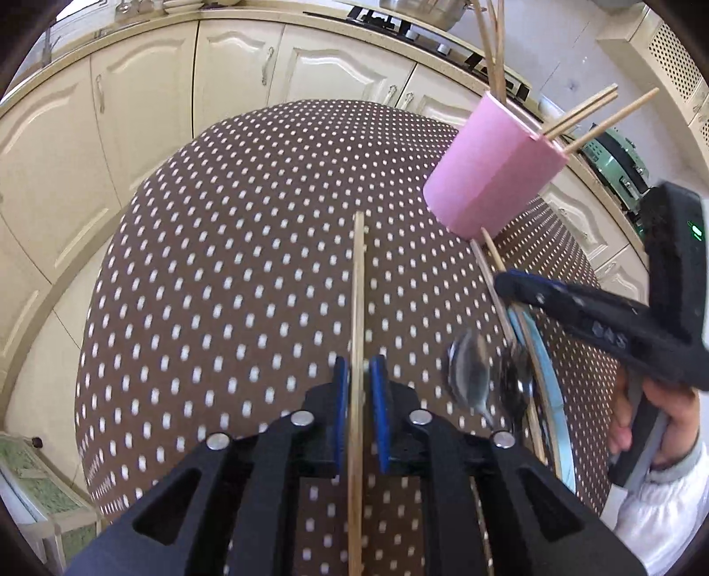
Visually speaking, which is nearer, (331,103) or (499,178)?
(499,178)

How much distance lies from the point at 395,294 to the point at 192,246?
0.135 metres

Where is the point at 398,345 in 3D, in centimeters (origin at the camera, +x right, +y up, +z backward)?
(2.5, -3.0, -16.2)

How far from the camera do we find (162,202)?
0.152 meters

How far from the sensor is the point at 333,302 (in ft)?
0.534

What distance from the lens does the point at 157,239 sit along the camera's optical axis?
13.9cm

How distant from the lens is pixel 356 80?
1.938 ft

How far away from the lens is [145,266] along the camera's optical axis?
129 mm

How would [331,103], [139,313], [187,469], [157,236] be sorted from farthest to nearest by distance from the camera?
[331,103]
[157,236]
[139,313]
[187,469]

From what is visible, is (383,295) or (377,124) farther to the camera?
(377,124)

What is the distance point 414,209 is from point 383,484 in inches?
8.21

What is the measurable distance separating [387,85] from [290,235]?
678 mm

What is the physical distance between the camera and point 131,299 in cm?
11.7

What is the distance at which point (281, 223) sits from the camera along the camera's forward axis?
17.8 centimetres

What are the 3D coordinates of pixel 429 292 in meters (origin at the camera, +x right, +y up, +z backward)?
(0.051, 0.003, -0.187)

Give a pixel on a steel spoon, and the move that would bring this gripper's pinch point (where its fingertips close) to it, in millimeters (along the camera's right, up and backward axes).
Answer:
(470, 372), offset (72, -14, -26)

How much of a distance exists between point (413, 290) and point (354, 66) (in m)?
0.737

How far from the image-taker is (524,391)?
0.156 meters
